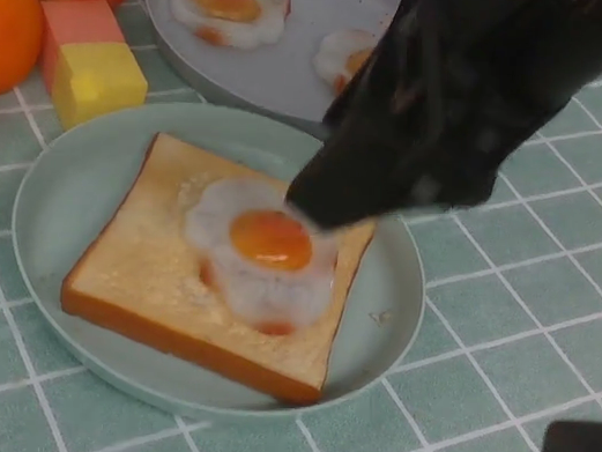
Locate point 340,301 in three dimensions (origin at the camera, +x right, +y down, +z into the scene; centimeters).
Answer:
(1.7, 3.2, 45.0)

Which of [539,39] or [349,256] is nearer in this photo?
[539,39]

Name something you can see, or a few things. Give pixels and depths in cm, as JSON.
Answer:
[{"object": "grey plate", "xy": [282, 79], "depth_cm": 60.3}]

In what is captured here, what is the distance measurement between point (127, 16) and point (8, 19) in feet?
0.38

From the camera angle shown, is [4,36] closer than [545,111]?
No

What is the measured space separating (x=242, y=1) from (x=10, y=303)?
0.27 metres

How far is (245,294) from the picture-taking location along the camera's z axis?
17.18 inches

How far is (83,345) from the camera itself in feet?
1.39

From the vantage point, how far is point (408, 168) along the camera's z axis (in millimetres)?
320

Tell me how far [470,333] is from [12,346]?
221 millimetres

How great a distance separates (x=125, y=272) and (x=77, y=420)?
0.204 feet

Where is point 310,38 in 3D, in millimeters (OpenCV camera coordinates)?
(5, -115, 644)

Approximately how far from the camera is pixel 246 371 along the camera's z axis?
427 mm

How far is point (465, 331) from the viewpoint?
0.51 m

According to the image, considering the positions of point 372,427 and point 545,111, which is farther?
point 372,427

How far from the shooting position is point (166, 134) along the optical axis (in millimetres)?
482

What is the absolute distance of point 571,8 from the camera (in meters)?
0.29

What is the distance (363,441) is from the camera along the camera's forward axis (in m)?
0.44
